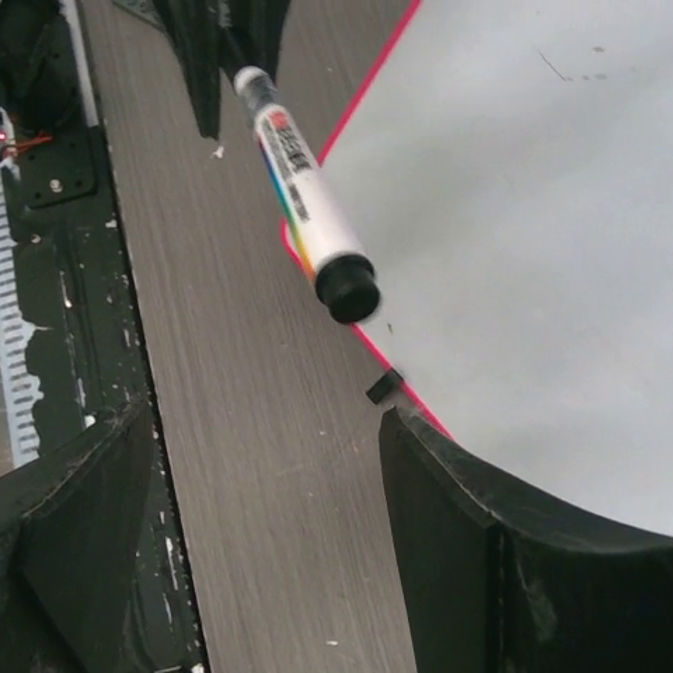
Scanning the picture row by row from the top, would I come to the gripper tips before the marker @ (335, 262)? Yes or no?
no
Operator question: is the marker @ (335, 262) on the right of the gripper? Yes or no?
yes
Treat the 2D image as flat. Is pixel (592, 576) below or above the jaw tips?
below
